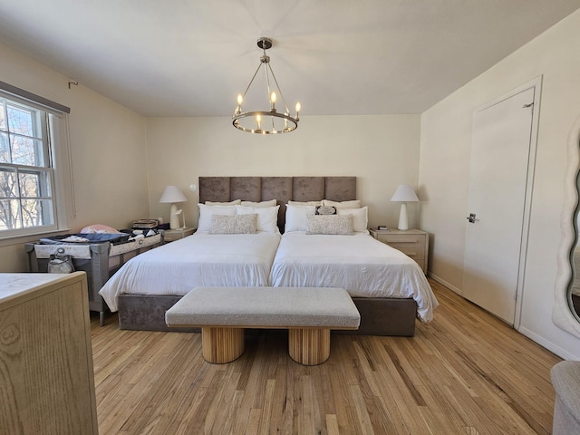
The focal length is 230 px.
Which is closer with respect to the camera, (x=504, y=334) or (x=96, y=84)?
(x=504, y=334)

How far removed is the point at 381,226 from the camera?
3.57m

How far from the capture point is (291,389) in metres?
1.40

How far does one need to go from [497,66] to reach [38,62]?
4.35 metres

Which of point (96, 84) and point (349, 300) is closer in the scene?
point (349, 300)

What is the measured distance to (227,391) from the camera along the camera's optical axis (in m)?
1.39

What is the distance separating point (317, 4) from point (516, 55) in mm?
1867

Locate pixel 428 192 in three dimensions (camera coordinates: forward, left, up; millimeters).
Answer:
(3395, -2021, 364)

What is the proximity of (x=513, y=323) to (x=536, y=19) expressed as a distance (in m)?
2.40

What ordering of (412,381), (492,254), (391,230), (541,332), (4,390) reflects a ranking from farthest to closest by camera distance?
(391,230) > (492,254) > (541,332) > (412,381) > (4,390)

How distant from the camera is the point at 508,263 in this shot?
2.11m

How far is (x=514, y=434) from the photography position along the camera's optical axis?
1.14 m

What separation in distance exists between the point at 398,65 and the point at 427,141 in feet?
5.15

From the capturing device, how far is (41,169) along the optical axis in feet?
7.48

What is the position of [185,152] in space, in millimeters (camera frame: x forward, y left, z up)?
(3719, 1677, 1038)

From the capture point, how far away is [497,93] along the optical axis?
225 cm

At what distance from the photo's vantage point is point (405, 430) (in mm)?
1160

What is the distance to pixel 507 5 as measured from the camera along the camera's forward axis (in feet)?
5.08

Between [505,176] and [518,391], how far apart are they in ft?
5.65

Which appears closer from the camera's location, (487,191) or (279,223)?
(487,191)

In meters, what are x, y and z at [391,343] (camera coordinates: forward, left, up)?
(1.83, -0.80, -1.00)

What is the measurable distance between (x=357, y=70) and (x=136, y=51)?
203 centimetres

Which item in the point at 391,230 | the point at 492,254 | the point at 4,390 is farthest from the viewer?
the point at 391,230
